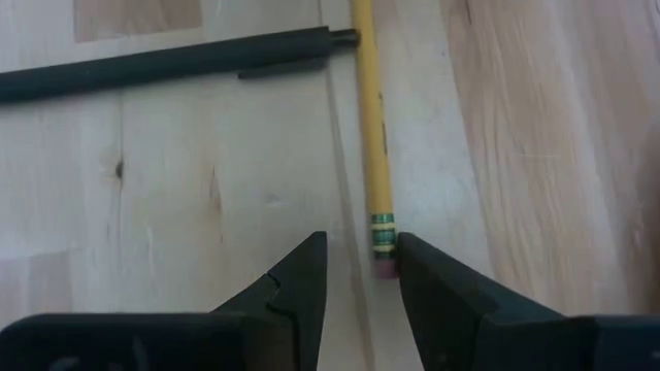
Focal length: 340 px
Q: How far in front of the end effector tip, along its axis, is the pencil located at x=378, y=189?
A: 0.009 m.
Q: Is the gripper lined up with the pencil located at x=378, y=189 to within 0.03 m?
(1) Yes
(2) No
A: (1) Yes
